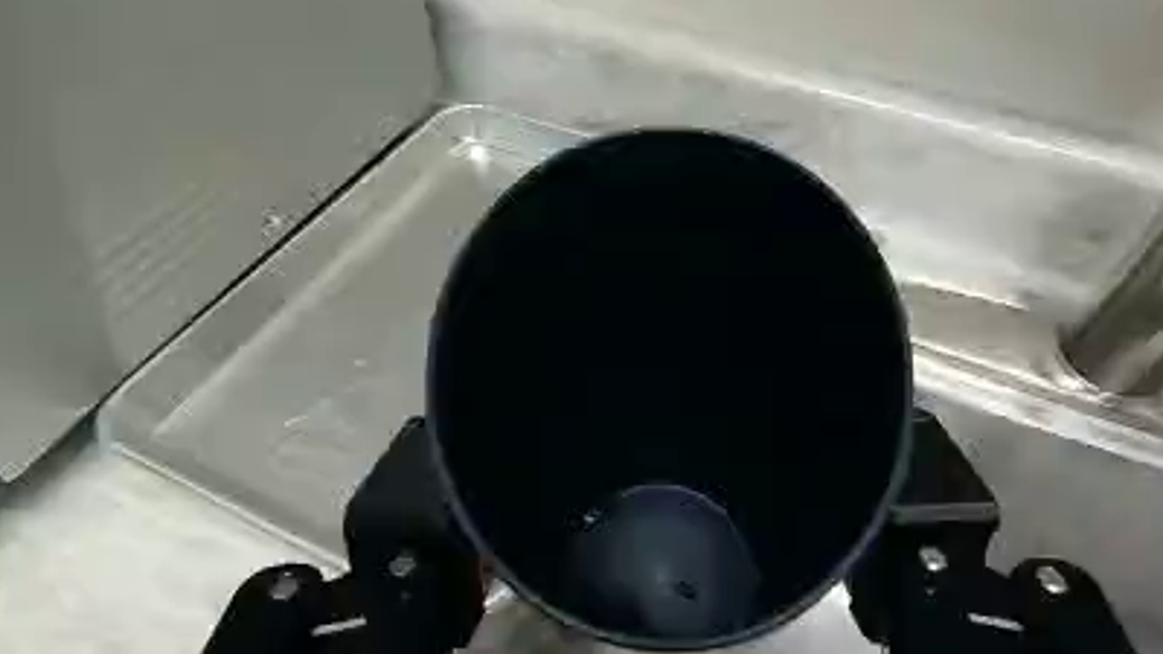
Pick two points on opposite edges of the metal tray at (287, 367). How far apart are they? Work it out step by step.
Physical size ≈ 27.0 cm
Opposite edges: (215, 499), (419, 127)
Size in pixels = √((419 - 215)² + (499 - 127)²) = 424 px
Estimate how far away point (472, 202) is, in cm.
49.5
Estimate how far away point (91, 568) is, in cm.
31.3
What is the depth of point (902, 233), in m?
0.485
